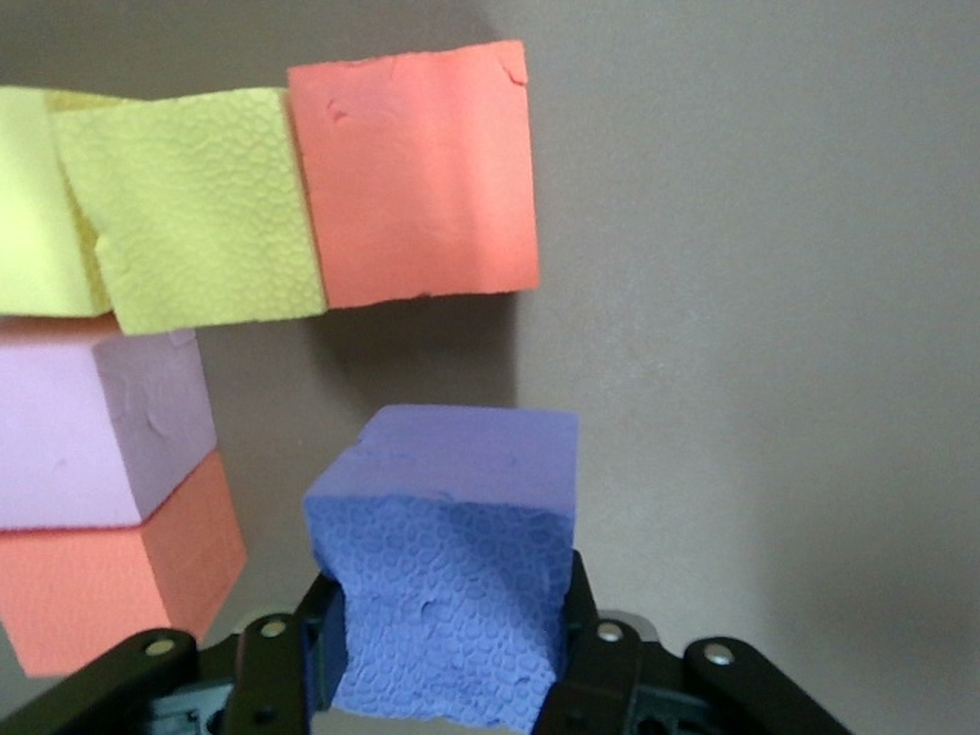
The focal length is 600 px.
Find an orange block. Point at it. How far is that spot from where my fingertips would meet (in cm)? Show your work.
Where the fingertips would meet: at (457, 598), depth ≈ 16.4 cm
Orange block: at (414, 138), depth ≈ 15.0 cm
Ahead = object depth - fingertip depth = 15.0 - 16.4 = -1.4 cm
Right of the fingertips ≈ -1.0 cm
Down from the fingertips ≈ -12.2 cm
Straight-line distance = √(ahead² + right² + down²) = √((-1.4)² + (-1.0)² + (-12.2)²) = 12.3 cm
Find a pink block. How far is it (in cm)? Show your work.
Pixel: (107, 424)
Edge pixels: (107, 317), (107, 525)
Size in pixels = 525 - 317 = 208 px
Real size ≈ 6.6 cm
Distance from the camera = focal length · real size / size in pixels = 600 · 6.6 / 208 = 19.0 cm
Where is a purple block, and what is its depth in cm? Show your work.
Pixel: (440, 519)
Edge pixels: (315, 557), (570, 573)
Size in pixels = √((570 - 315)² + (573 - 557)²) = 256 px
Real size ≈ 5.6 cm
Distance from the camera = focal length · real size / size in pixels = 600 · 5.6 / 256 = 13.1 cm
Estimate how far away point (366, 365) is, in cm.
23.6
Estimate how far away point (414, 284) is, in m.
0.16
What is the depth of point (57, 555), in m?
0.19
